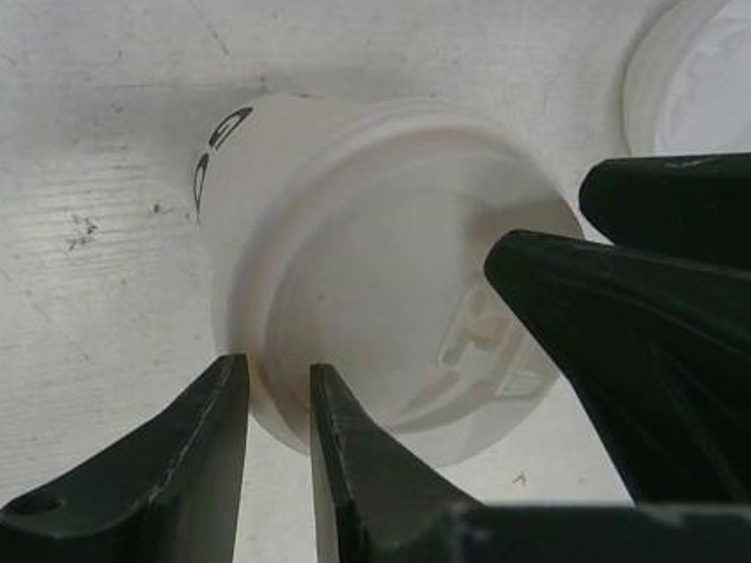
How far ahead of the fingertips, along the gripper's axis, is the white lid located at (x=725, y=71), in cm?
17.3cm.
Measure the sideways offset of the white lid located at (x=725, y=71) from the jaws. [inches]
Right 7.0in.
